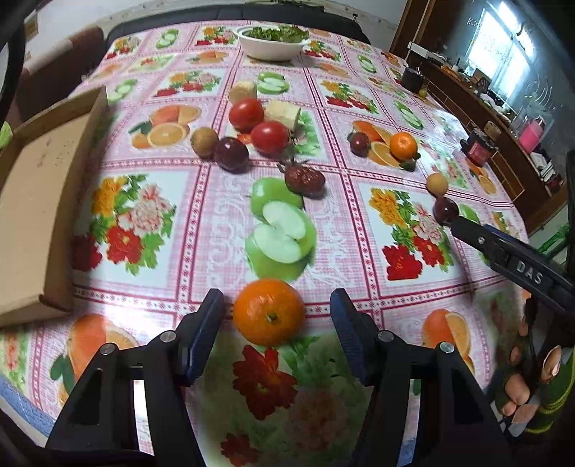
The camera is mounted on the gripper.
To move the kiwi located at x=204, y=141 onto the spot where the dark plum located at x=231, y=153 is, which way and how far in camera left/right, up/down and forward/back? -> right by 24 millimeters, down by 14 millimeters, back by 2 millimeters
In the photo, does the kiwi lie right or left of the dark red jujube? -> left
Taking the orange mandarin as the reference, is the dark red jujube farther or closer from the camera's point of view? -> farther
To land on the dark plum, should the orange mandarin move up or down on screen? -> up
Given a 54 millimeters finger opening, is the orange mandarin too wide? Write 1 for yes and 0 for no. -> 0
Which way in the image, up or down, should the robot move the dark red jujube to put it at the orange mandarin? -> down
